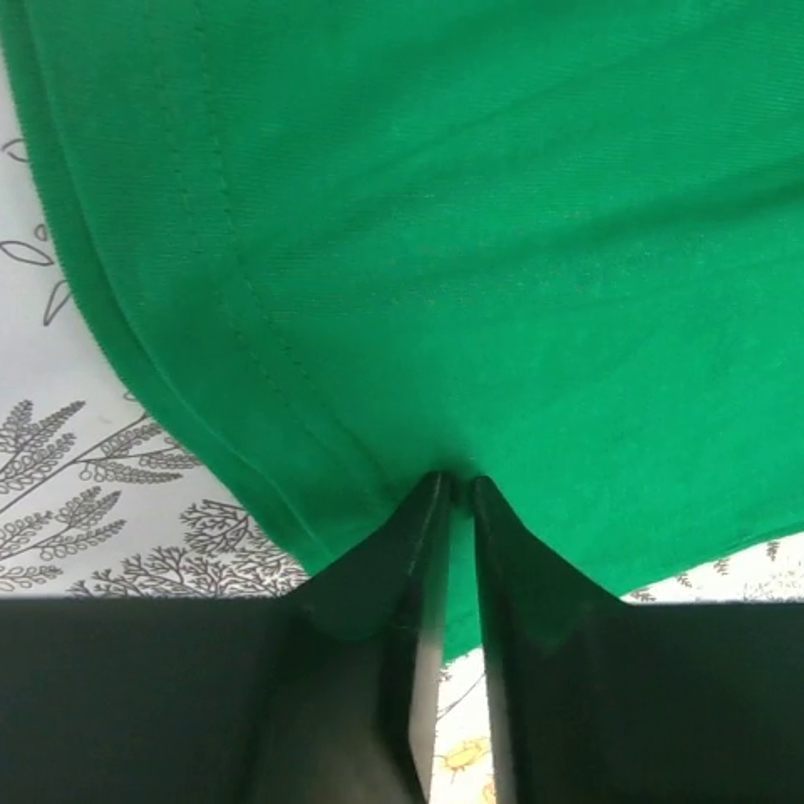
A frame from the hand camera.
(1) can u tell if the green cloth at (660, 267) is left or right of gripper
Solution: right
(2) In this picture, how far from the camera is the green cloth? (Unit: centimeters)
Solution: 12.9 centimetres
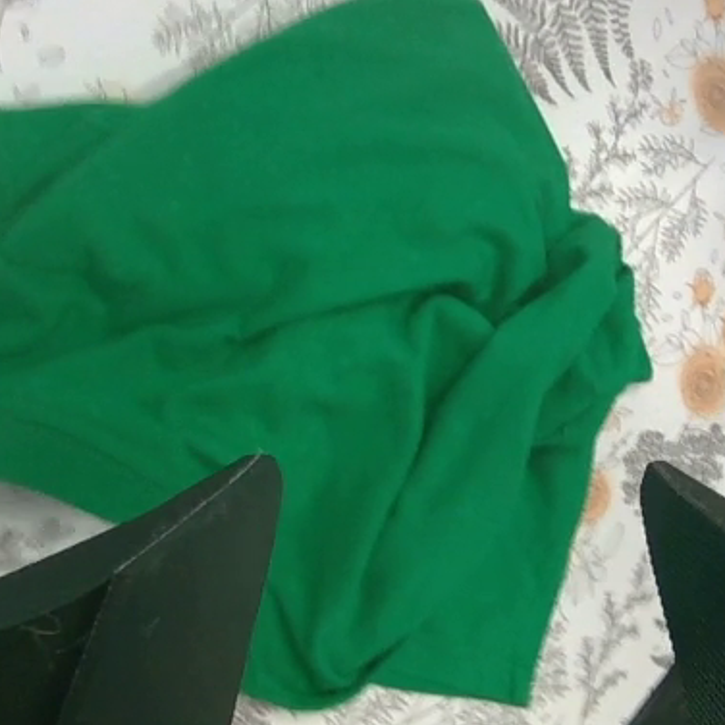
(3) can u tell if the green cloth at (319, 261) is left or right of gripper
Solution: left
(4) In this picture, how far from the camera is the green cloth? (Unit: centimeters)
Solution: 26.7 centimetres
